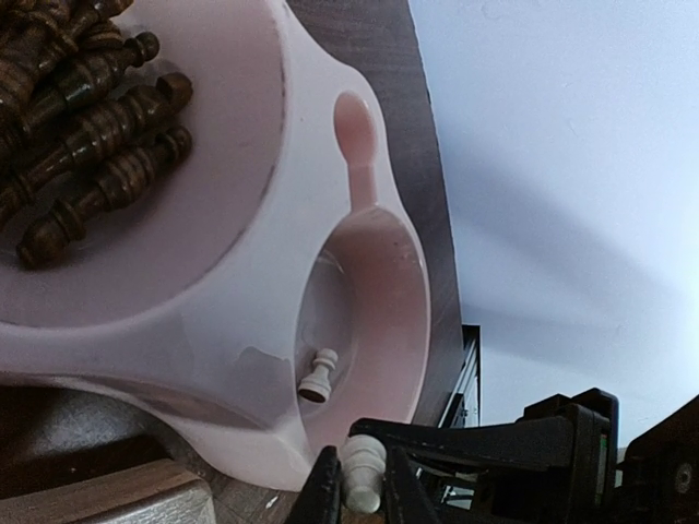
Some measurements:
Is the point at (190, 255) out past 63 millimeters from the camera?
Yes
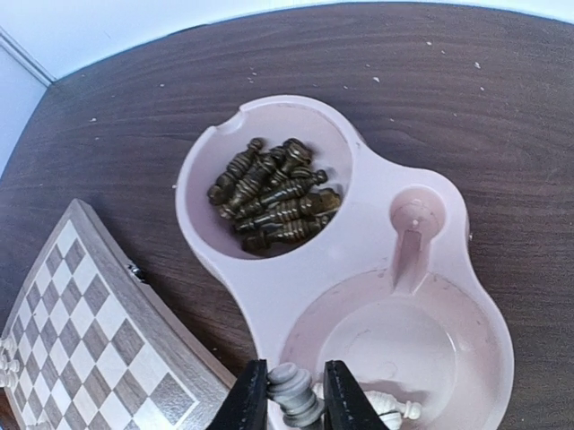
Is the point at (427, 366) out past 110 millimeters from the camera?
Yes
